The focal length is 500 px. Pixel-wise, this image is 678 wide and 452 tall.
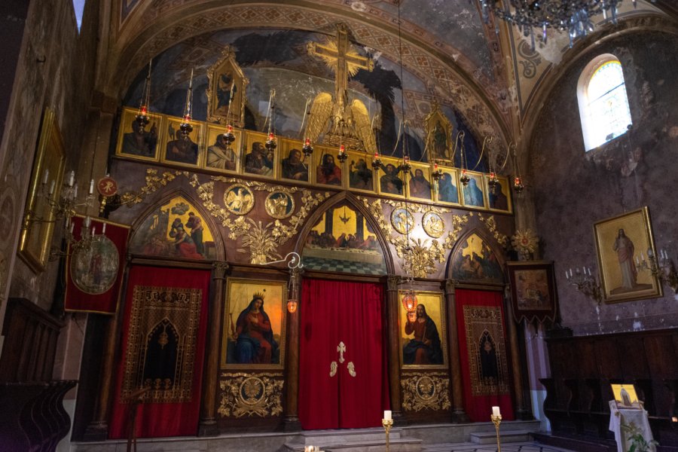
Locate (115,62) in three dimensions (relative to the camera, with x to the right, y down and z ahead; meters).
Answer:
(-4.65, -3.39, 10.39)

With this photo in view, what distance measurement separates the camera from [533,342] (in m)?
12.6

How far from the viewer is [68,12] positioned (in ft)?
22.2

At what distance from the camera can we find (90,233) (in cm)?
873

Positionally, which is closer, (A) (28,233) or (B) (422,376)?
(A) (28,233)

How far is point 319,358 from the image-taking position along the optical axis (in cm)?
1089

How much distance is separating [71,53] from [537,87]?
10914 mm

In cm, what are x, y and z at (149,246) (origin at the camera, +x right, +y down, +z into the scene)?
(-381, 42, 1005)

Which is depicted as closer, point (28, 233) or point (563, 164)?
point (28, 233)

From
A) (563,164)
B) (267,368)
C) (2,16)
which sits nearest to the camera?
(2,16)

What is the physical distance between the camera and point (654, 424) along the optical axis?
362 inches

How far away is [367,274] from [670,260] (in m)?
6.18

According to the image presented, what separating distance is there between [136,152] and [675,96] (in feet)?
36.2

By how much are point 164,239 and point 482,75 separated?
931 centimetres

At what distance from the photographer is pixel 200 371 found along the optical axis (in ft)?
32.2

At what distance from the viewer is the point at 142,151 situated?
34.4 ft

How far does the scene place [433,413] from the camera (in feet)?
37.7

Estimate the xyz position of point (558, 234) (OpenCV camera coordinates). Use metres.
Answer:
(5.56, 0.22, 12.66)

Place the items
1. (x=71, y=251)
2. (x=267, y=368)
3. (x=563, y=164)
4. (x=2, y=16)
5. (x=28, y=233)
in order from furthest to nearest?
(x=563, y=164), (x=267, y=368), (x=71, y=251), (x=28, y=233), (x=2, y=16)

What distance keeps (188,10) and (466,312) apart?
978cm

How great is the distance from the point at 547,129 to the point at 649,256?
15.0 ft

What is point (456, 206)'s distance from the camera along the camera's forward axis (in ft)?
43.2
